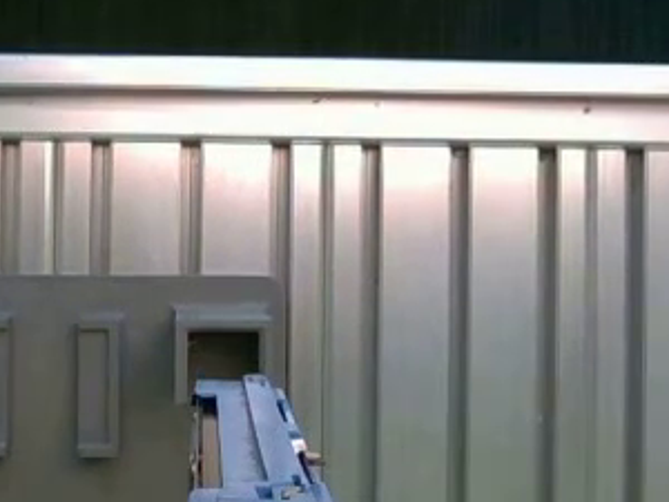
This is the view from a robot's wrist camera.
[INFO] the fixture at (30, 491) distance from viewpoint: 14.4 in
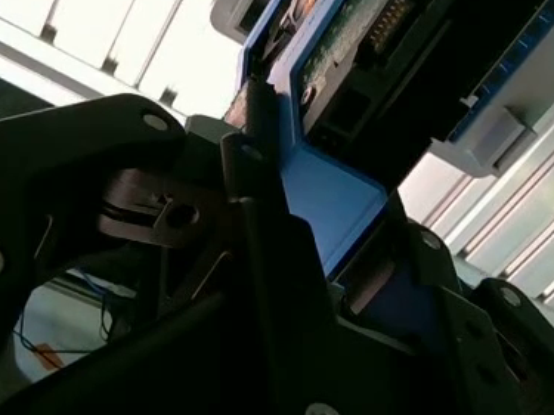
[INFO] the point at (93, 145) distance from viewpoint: 3.7 in
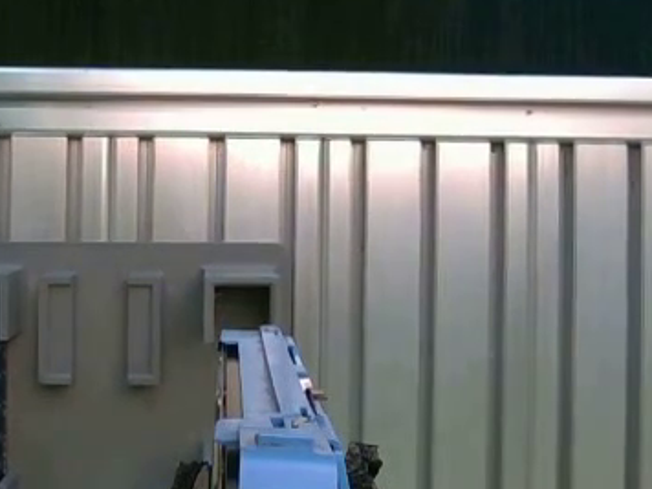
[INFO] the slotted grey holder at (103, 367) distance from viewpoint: 15.2 in
